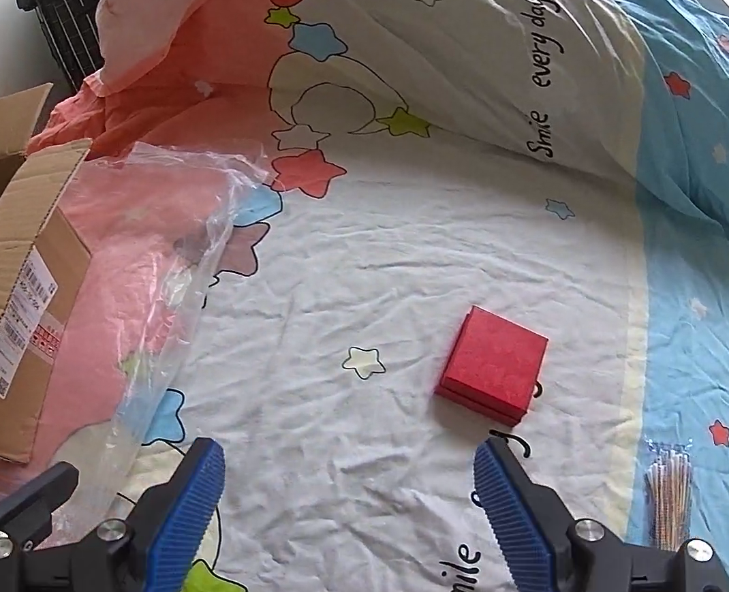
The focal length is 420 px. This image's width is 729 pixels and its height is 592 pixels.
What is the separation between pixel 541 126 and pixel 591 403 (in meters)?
0.306

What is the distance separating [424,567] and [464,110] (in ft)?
1.490

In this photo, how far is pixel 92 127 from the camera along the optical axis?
0.499m

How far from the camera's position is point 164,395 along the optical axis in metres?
0.309

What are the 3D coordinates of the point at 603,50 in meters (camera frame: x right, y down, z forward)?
(0.259, -0.272, 0.341)

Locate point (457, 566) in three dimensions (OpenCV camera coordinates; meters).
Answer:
(0.068, 0.187, 0.243)

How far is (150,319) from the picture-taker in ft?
1.086

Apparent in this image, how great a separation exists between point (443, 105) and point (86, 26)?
2.779ft

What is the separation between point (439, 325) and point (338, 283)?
0.314 feet

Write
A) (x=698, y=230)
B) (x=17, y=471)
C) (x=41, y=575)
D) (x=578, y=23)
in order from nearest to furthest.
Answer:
(x=41, y=575)
(x=17, y=471)
(x=578, y=23)
(x=698, y=230)

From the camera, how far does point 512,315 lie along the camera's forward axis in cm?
35.6

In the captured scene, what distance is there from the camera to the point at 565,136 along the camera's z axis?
1.358 feet

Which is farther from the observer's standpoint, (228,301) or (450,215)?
(450,215)

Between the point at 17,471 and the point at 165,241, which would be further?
the point at 165,241

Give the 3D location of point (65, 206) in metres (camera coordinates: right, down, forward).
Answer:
(-0.364, -0.120, 0.410)

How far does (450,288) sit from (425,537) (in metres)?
0.210

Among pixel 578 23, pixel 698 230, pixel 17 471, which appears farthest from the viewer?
pixel 698 230

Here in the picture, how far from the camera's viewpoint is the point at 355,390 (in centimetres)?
31.6

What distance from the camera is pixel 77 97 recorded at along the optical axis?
54.0cm

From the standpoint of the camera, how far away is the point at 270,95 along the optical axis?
520 mm

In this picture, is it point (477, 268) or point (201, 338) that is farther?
point (477, 268)

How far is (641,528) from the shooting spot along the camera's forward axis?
0.811ft

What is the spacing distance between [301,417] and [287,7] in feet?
1.478
